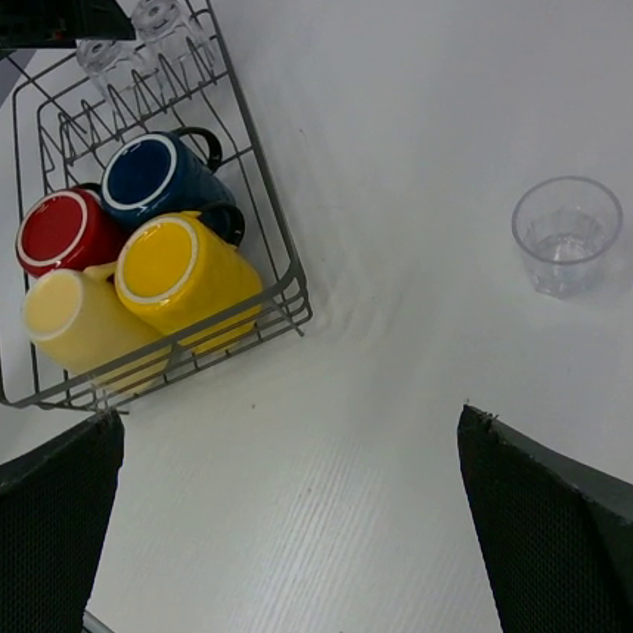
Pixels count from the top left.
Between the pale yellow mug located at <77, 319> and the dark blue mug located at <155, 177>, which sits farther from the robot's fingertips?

The dark blue mug

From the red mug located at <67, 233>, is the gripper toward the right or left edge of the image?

Right

